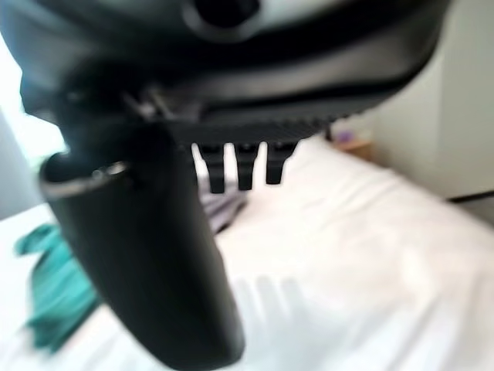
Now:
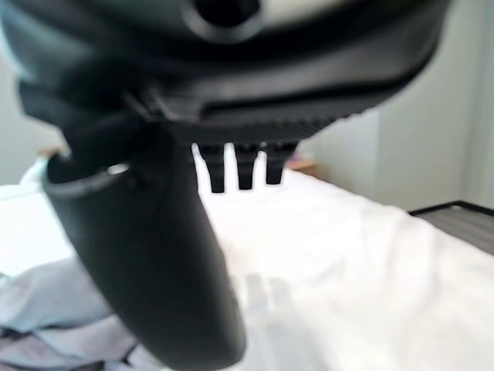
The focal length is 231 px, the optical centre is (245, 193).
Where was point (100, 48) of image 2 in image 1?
on the gripper
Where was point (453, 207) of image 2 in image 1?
out of view
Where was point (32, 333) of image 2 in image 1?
hidden
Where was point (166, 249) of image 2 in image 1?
on the gripper
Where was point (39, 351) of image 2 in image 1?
hidden
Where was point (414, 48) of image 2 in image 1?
on the gripper
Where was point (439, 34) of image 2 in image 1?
on the gripper
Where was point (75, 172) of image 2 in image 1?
on the gripper
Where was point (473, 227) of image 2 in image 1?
out of view
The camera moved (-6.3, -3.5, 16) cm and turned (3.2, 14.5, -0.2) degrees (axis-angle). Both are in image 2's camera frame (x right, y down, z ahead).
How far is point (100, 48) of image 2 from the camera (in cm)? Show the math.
Same point in image 1: it moves with the camera, so can't triangulate
Depth ≈ 4.4 cm
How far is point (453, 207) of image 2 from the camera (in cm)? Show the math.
Same point in image 1: out of view, so can't triangulate
Depth ≈ 148.8 cm
